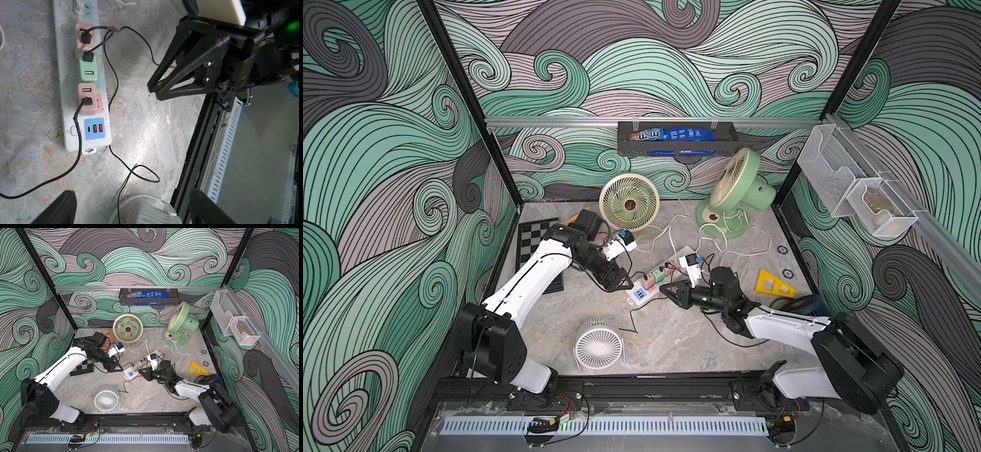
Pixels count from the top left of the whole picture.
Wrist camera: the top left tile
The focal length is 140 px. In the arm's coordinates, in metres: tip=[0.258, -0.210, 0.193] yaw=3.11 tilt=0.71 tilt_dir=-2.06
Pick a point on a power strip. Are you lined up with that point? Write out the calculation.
Power strip: pixel (65, 78)
Where the gripper would land if lowered straight down: (98, 160)
Gap right in the picture ≈ -0.062 m
Gap up in the picture ≈ 0.131 m
Picture right, in the arm's axes = (cos(yaw), sin(yaw)) = (cos(3.11), sin(3.11)) = (-1.000, 0.032)
Picture up, in the arm's axes = (-sin(yaw), cos(yaw)) = (-0.032, -1.000)
Move = gap right × picture right + gap up × picture up = -0.062 × (-1.000, 0.032) + 0.131 × (-0.032, -1.000) = (0.058, -0.133) m
Target = tip + move = (0.258, -0.210) + (0.058, -0.133) = (0.316, -0.343) m
Distance to move = √(0.058² + (-0.133)²) = 0.145 m
Lined up (within 0.02 m)? 0.145 ≥ 0.02, so no
